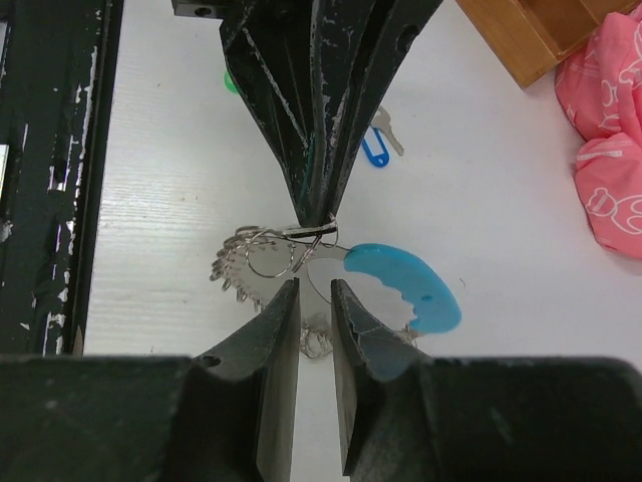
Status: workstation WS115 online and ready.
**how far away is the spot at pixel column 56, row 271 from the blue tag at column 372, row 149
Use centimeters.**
Looks like 26.9 cm.

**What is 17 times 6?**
It's 102.

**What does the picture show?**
Black gripper fingers over a white tabletop with metal rings, a blue-edged item, a key with a blue tag, a wooden box and pink fabric.

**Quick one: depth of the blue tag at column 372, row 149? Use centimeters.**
About 35.9 cm.

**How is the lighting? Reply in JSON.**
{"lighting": "even and fairly bright"}

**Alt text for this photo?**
A black robot gripper holds tangled metal rings above a white table.

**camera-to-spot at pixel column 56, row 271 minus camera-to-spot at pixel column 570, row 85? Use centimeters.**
My estimate is -15.0 cm.

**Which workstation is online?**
WS115

